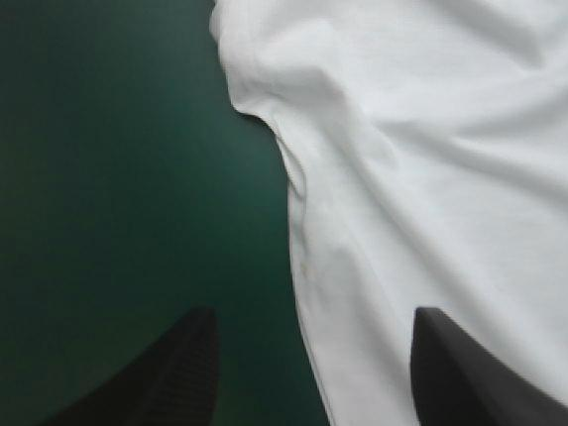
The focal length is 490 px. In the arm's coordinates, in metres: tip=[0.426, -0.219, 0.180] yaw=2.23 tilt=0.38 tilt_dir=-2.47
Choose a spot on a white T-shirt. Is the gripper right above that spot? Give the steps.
White T-shirt: at (454, 134)
Spot straight below the gripper: (318, 288)
Gap right in the image ≈ 0.061 m
Gap up in the image ≈ 0.066 m
Image right, in the arm's axes = (cos(yaw), sin(yaw)) = (cos(2.23), sin(2.23)) = (-0.612, 0.790)
Image up, in the arm's axes = (-sin(yaw), cos(yaw)) = (-0.790, -0.612)
Move = gap right × image right + gap up × image up = 0.061 × (-0.612, 0.790) + 0.066 × (-0.790, -0.612) = (-0.089, 0.008) m
Target = tip + move = (0.426, -0.219) + (-0.089, 0.008) = (0.337, -0.211) m
Distance to move = √((-0.089)² + 0.008²) = 0.089 m
Lined up (within 0.02 m)? 0.089 ≥ 0.02, so no
